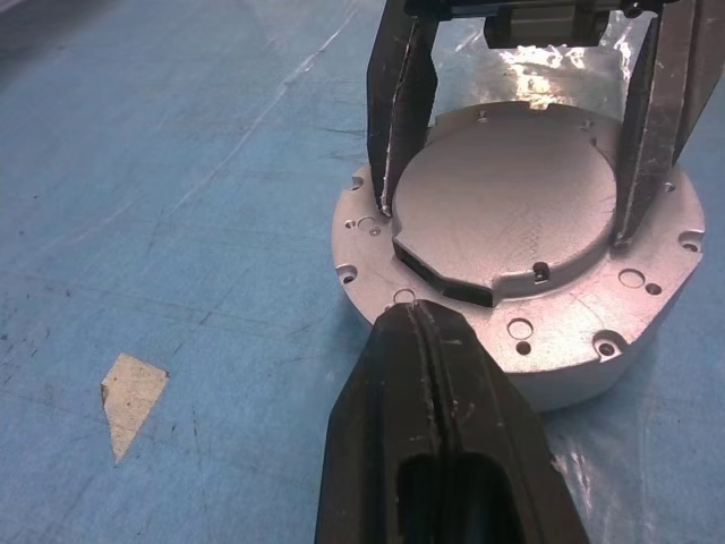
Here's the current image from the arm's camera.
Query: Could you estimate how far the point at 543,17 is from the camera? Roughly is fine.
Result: 13 cm.
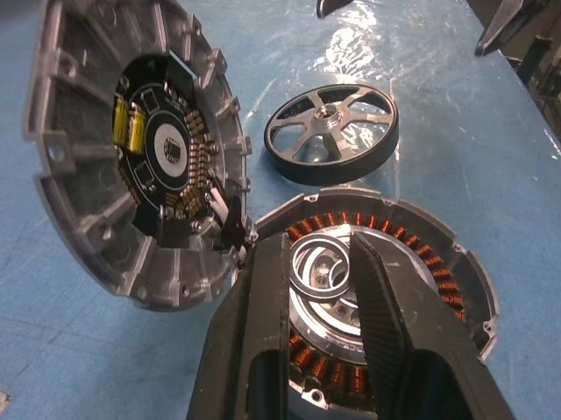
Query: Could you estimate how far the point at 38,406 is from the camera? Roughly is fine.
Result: 12 cm.
